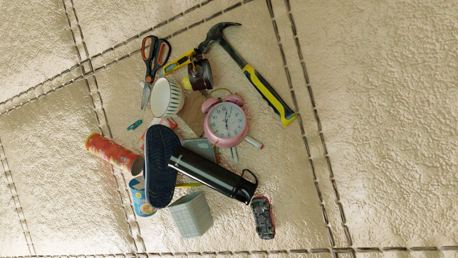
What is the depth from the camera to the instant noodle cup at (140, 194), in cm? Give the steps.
Edges: (132, 178), (148, 216)
Physical span across the view ≈ 13.2 cm
Apparent span = √((148 − 132)² + (216 − 178)²) = 41 px
Focal length ≈ 330 px
Depth = focal length × physical span ÷ apparent span = 330 × 13.2 ÷ 41 = 106.2 cm
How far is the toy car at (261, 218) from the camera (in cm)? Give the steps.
Edges: (258, 196), (268, 239)
Physical span across the view ≈ 11.9 cm
Apparent span = √((268 − 258)² + (239 − 196)²) = 44 px
Depth = focal length × physical span ÷ apparent span = 330 × 11.9 ÷ 44 = 89.2 cm
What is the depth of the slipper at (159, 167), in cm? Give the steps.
Edges: (163, 125), (160, 208)
Physical span across the view ≈ 25.0 cm
Apparent span = √((163 − 160)² + (208 − 125)²) = 83 px
Depth = focal length × physical span ÷ apparent span = 330 × 25.0 ÷ 83 = 99.4 cm
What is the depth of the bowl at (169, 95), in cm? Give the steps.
Edges: (165, 77), (165, 118)
Physical span across the view ≈ 11.6 cm
Apparent span = 118 − 77 = 41 px
Depth = focal length × physical span ÷ apparent span = 330 × 11.6 ÷ 41 = 93.4 cm
